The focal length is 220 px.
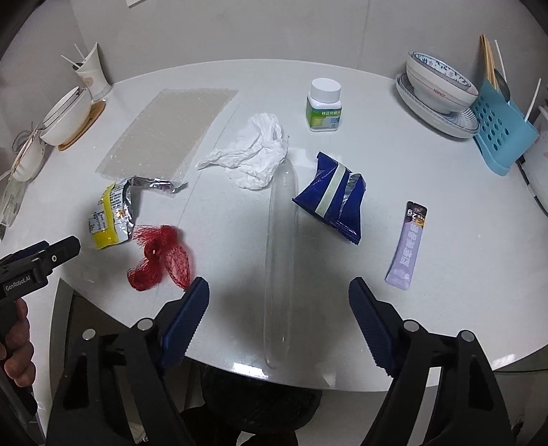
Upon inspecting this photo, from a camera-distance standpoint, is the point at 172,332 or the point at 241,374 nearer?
the point at 172,332

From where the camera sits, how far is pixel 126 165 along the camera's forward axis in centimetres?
27.3

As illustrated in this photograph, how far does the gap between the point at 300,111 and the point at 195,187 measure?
7.39 inches

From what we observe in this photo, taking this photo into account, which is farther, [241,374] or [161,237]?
[161,237]

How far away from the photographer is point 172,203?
23.6 cm

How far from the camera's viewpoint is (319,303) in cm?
18.2

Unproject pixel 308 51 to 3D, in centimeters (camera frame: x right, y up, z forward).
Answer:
(6.9, 36.4, 35.3)

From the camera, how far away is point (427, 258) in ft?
0.624

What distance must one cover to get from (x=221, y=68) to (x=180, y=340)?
0.504 m

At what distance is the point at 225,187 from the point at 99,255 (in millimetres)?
190

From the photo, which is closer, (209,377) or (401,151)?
(401,151)

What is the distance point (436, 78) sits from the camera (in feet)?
0.689

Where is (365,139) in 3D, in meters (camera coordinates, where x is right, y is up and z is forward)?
(0.124, 0.115, 0.265)

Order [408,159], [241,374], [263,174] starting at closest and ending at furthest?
[241,374], [263,174], [408,159]

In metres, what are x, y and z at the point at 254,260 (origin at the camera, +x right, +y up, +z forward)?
(-0.019, -0.035, 0.203)

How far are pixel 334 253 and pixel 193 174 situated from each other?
7.32 inches

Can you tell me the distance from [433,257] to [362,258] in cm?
8.9

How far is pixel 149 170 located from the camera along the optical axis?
0.262 metres

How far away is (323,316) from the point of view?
0.177m

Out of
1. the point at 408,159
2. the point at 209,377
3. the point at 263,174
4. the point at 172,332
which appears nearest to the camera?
the point at 172,332

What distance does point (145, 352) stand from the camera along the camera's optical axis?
5.5 cm

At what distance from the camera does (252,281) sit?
7.64 inches

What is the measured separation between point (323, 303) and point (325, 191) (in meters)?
0.101
